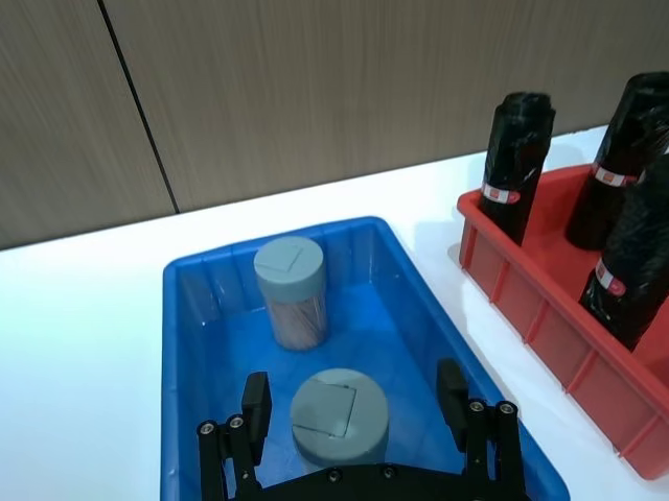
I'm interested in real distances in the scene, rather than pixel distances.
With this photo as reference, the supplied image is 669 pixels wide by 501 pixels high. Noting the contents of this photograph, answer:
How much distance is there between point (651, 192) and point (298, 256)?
0.206 meters

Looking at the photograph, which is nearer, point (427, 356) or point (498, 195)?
point (427, 356)

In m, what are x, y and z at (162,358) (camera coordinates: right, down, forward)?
(-0.102, 0.067, 0.241)

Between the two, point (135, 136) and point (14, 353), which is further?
point (135, 136)

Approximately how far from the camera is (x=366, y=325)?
0.339 meters

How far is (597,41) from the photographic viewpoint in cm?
52.4

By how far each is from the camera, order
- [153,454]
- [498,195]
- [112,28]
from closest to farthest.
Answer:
[153,454], [498,195], [112,28]

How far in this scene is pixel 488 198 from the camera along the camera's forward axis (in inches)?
13.02

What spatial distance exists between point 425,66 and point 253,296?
12.99 inches

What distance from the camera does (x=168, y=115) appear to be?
1.373ft

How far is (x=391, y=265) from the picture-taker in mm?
319

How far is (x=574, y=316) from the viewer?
0.839 feet

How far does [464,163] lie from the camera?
1.818ft

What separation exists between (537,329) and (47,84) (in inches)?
18.35

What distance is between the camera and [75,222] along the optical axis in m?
0.456

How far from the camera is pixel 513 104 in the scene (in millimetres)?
287

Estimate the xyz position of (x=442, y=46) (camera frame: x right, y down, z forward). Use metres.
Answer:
(0.121, -0.226, 0.465)

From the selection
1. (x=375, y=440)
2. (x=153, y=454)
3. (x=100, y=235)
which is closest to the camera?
(x=375, y=440)

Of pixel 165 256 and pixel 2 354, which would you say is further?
pixel 165 256

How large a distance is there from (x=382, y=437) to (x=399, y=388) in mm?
110

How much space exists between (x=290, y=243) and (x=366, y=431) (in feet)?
0.483

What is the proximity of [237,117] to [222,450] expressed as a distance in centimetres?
36.7

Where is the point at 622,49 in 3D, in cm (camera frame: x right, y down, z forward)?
(38.2, -26.2, 54.4)
